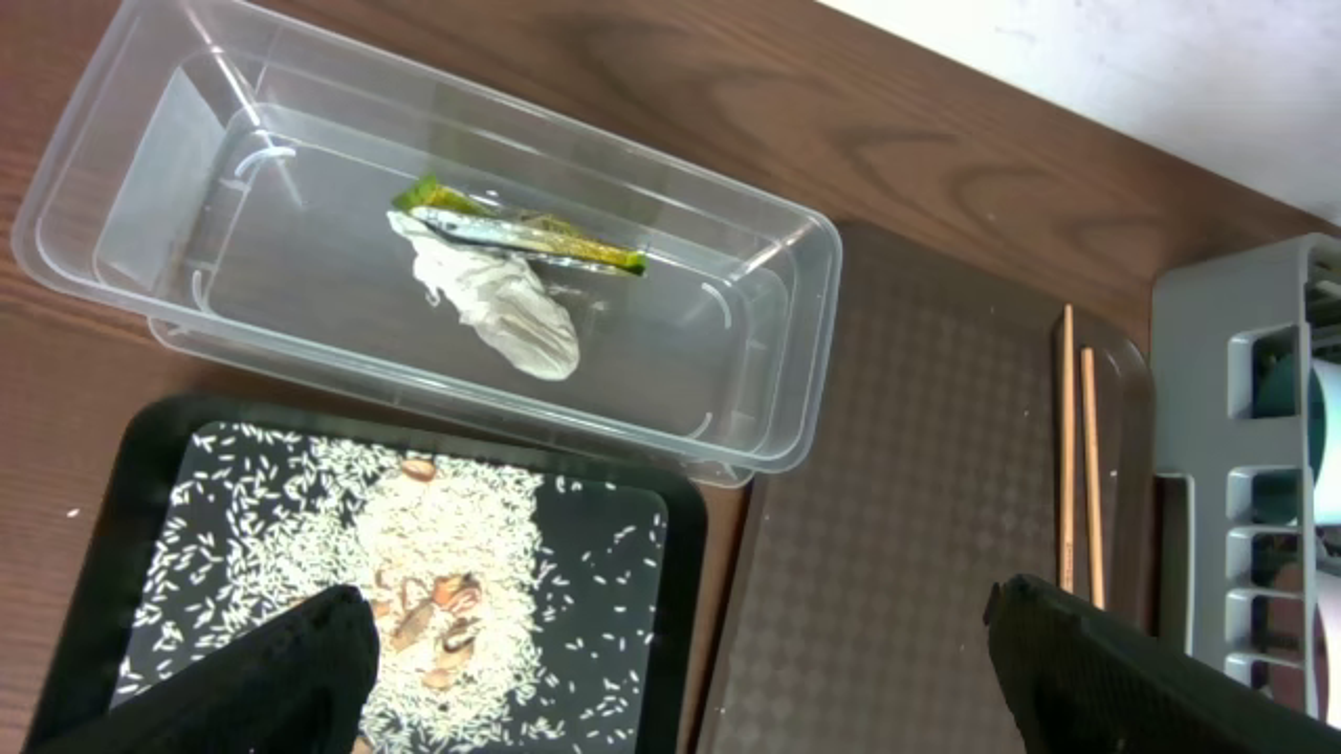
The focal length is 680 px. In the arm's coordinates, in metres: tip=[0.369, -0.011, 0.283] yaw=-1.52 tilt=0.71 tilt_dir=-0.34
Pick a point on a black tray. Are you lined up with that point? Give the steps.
Black tray: pixel (95, 637)
Spot straight below the gripper: (503, 537)
Offset right in the picture ≈ -0.175 m
Offset up in the picture ≈ -0.043 m
Picture right, in the arm's axes = (cos(yaw), sin(yaw)) = (cos(-1.52), sin(-1.52)) = (0.051, -0.999)
Picture up, in the arm's axes = (-sin(yaw), cos(yaw)) = (0.999, 0.051)
Move = offset right × picture right + offset up × picture up = -0.175 × (0.051, -0.999) + (-0.043) × (0.999, 0.051) = (-0.052, 0.173) m
Goal = tip + move = (0.369, -0.011) + (-0.052, 0.173) = (0.317, 0.162) m
Length of the move = √((-0.052)² + 0.173²) = 0.181 m
Lined up (within 0.02 m)? 0.181 ≥ 0.02, so no
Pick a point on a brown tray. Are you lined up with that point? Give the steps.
Brown tray: pixel (910, 516)
Spot straight below the gripper: (503, 537)
Offset right in the picture ≈ 0.254 m
Offset up in the picture ≈ 0.012 m
Picture right, in the arm's axes = (cos(yaw), sin(yaw)) = (cos(-1.52), sin(-1.52)) = (0.051, -0.999)
Picture up, in the arm's axes = (-sin(yaw), cos(yaw)) = (0.999, 0.051)
Move = offset right × picture right + offset up × picture up = 0.254 × (0.051, -0.999) + 0.012 × (0.999, 0.051) = (0.025, -0.253) m
Goal = tip + move = (0.369, -0.011) + (0.025, -0.253) = (0.394, -0.264) m
Length of the move = √(0.025² + (-0.253)²) = 0.254 m
Lined up (within 0.02 m)? 0.254 ≥ 0.02, so no
